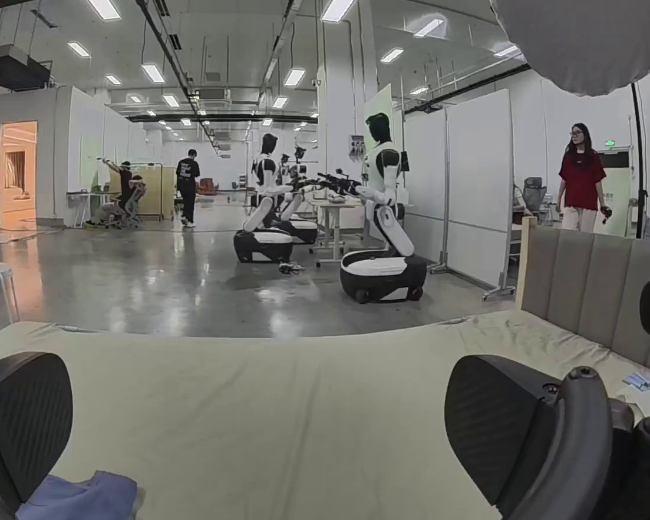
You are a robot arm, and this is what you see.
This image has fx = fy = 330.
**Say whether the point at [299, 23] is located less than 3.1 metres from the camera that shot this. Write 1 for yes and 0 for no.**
0

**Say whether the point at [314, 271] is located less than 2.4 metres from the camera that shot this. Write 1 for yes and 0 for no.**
0

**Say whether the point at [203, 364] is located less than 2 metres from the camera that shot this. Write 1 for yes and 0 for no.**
1

